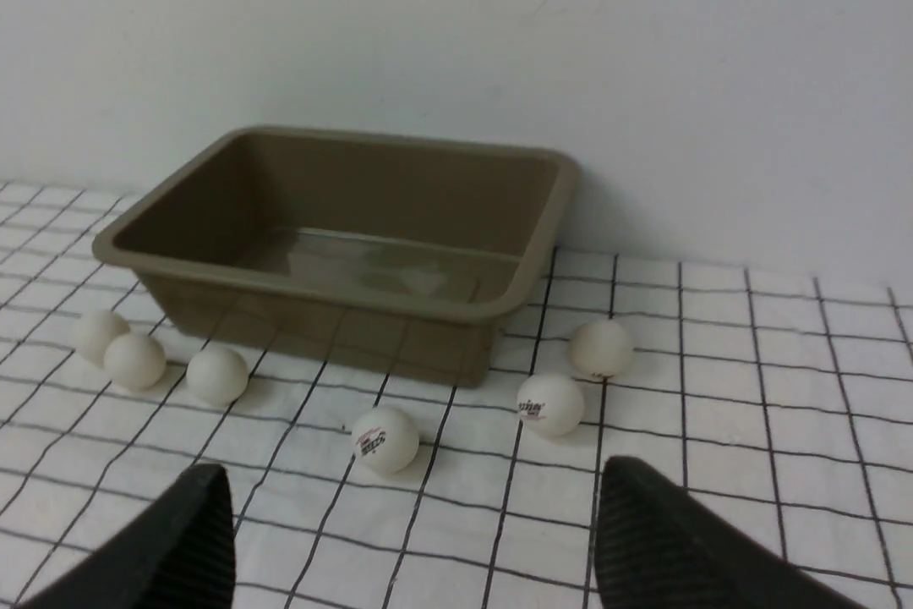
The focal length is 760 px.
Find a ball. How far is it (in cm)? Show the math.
Location: (385, 436)
Edges: (358, 420), (412, 460)
Apparent size = sqrt((412 - 358)**2 + (460 - 420)**2) = 67 px
Physical size ~ 3.8 cm
Distance from the camera = focal length * physical size / apparent size = 760 * 3.8 / 67 = 43.1 cm
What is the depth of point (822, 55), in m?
0.491
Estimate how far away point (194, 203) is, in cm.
61.2
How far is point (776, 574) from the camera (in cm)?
8.2
